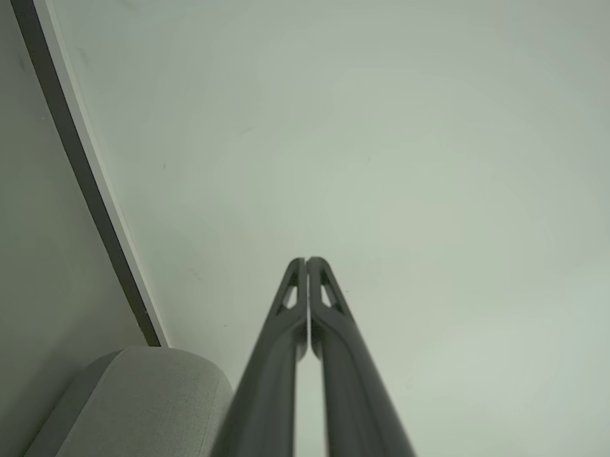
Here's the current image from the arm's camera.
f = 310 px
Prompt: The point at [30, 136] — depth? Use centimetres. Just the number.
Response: 54.1

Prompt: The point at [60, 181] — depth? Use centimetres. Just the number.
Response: 61.1

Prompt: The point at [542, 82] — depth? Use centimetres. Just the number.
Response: 54.6

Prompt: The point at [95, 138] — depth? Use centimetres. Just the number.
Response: 61.0

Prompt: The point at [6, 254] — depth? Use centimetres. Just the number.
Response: 48.9

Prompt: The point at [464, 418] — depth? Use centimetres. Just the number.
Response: 111.9

